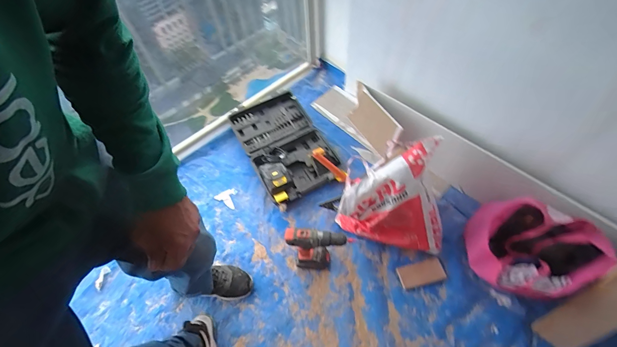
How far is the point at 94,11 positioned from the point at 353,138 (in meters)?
1.21

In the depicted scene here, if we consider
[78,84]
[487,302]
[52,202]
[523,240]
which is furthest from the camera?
[487,302]

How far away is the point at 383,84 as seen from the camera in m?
1.34

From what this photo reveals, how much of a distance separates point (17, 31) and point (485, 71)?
98.4cm

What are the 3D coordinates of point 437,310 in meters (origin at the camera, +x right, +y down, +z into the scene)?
(0.436, 0.460, 1.009)

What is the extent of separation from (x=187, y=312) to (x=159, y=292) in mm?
130

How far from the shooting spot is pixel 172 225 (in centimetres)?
40.4

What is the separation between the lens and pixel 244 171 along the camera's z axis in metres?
1.32

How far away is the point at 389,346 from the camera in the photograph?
3.159ft

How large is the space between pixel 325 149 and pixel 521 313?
35.99 inches

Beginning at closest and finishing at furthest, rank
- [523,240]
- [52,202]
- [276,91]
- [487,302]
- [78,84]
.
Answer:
[78,84] → [52,202] → [523,240] → [487,302] → [276,91]

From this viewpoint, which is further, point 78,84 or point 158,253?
point 158,253

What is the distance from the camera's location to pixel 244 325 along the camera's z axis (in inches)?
39.65

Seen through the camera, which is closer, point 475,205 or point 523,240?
point 523,240

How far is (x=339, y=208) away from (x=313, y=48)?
0.87 meters

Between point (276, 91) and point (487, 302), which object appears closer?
point (487, 302)

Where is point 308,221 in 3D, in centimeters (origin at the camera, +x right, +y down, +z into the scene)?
(0.1, 19.2, 119.7)

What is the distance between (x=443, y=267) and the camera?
1049 millimetres

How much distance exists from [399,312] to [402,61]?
0.91 meters

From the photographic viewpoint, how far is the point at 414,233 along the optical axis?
0.98m

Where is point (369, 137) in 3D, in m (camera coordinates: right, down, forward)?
(0.270, -0.162, 1.335)

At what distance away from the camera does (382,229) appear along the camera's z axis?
3.368ft

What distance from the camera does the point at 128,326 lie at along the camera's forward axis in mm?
1031
